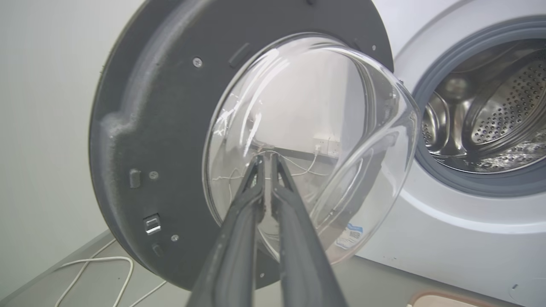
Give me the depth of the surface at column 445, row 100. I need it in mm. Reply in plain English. From where the picture was taken, the surface at column 445, row 100 is about 699 mm away.
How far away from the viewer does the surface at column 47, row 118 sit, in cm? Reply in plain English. The camera is separated from the surface at column 47, row 118 by 58.3 cm.
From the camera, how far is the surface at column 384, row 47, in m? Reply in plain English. The distance between the lens and the surface at column 384, row 47 is 0.318 m.
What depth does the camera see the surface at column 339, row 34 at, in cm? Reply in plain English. The camera sees the surface at column 339, row 34 at a depth of 23.7 cm.
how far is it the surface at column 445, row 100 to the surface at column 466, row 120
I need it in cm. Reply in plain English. The estimated distance from the surface at column 466, row 120 to the surface at column 445, row 100 is 9.7 cm.
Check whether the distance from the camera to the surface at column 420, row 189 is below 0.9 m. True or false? True
